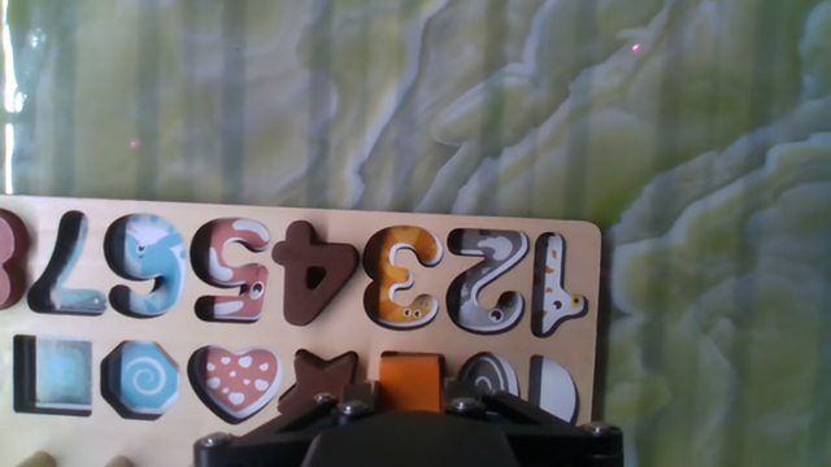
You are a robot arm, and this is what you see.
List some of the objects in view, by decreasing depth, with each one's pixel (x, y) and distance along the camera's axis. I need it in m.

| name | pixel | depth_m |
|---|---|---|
| wooden number puzzle board | [90, 440] | 0.280 |
| red number eight piece | [208, 245] | 0.273 |
| brown number four piece | [316, 273] | 0.266 |
| brown star piece | [314, 375] | 0.265 |
| red number eight piece | [13, 234] | 0.264 |

